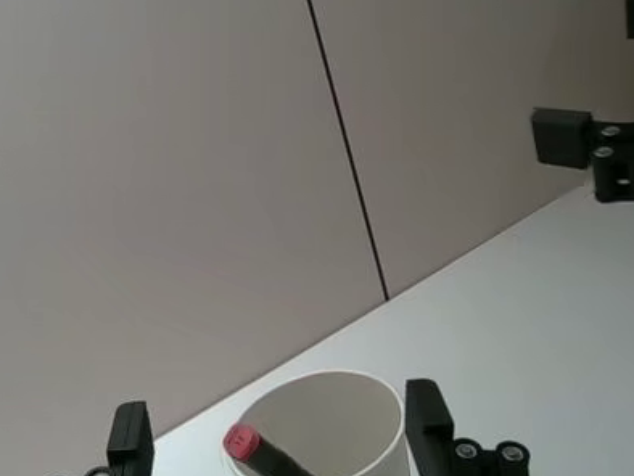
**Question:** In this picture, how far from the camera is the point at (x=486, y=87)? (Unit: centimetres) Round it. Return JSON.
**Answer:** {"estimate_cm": 66}

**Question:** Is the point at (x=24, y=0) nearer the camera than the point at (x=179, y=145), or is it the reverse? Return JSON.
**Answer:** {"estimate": "point at (x=24, y=0)"}

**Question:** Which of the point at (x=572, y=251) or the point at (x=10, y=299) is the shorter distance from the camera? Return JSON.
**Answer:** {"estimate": "point at (x=10, y=299)"}

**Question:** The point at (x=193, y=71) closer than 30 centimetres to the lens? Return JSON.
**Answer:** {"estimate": false}

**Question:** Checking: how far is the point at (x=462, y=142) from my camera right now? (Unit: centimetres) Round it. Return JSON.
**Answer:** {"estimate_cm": 66}

